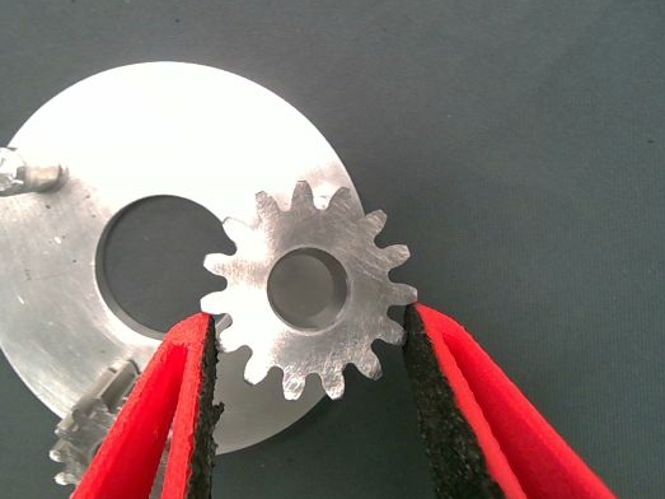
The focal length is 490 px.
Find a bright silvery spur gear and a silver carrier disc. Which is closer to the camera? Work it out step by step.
Bright silvery spur gear: pixel (328, 339), depth ~ 9.0 cm
Silver carrier disc: pixel (197, 134), depth ~ 15.9 cm
Compare the depths: 9.0 < 15.9
Answer: bright silvery spur gear
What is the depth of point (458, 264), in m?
0.164
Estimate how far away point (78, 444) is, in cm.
14.4
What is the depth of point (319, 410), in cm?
17.3
